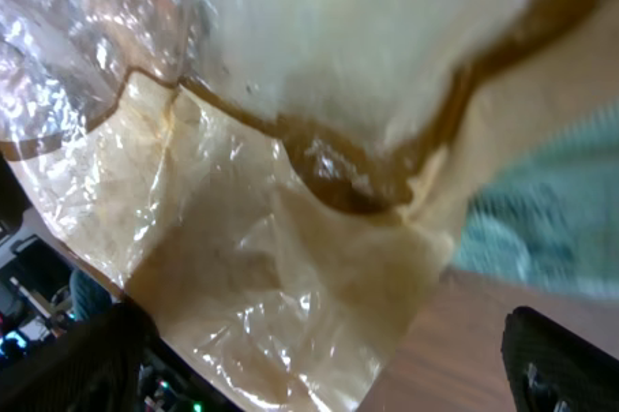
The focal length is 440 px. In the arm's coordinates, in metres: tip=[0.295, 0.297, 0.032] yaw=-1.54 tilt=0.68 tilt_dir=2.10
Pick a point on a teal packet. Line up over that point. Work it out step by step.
Teal packet: pixel (603, 206)
Going straight down, the gripper lands at: (411, 215)
Offset right in the image ~ 0.038 m
Offset up in the image ~ 0.026 m
Image right, in the arm's axes = (cos(yaw), sin(yaw)) = (cos(-1.54), sin(-1.54)) = (0.031, -1.000)
Image up, in the arm's axes = (-sin(yaw), cos(yaw)) = (1.000, 0.031)
Move = offset right * image right + offset up * image up = 0.038 * (0.031, -1.000) + 0.026 * (1.000, 0.031) = (0.027, -0.037) m
New position = tip + move = (0.295, 0.297) + (0.027, -0.037) = (0.322, 0.260) m
Distance to move = sqrt(0.027**2 + (-0.037)**2) = 0.046 m
Already lined up (within 0.02 m)? 0.046 >= 0.02, so no
